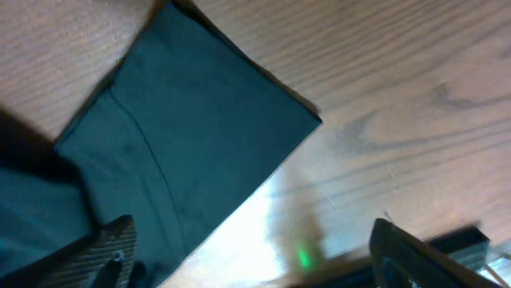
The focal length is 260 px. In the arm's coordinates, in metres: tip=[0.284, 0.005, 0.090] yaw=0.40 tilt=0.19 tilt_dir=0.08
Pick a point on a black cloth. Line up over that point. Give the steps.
Black cloth: at (188, 129)
Where the gripper would land: (227, 124)
Error right in the picture ~ -0.027 m
Error up in the picture ~ -0.002 m
Picture right, in the arm's axes = (cos(yaw), sin(yaw)) = (cos(0.40), sin(0.40)) = (0.921, 0.389)
Picture up, in the arm's axes = (-sin(yaw), cos(yaw)) = (-0.389, 0.921)
Move = error right * picture right + error up * picture up = -0.027 * (0.921, 0.389) + (-0.002) * (-0.389, 0.921) = (-0.024, -0.012) m
Goal = tip + move = (0.284, 0.005) + (-0.024, -0.012) = (0.260, -0.007) m
Length of the move = sqrt((-0.024)**2 + (-0.012)**2) = 0.027 m
Lined up already (within 0.02 m)? 0.027 >= 0.02, so no
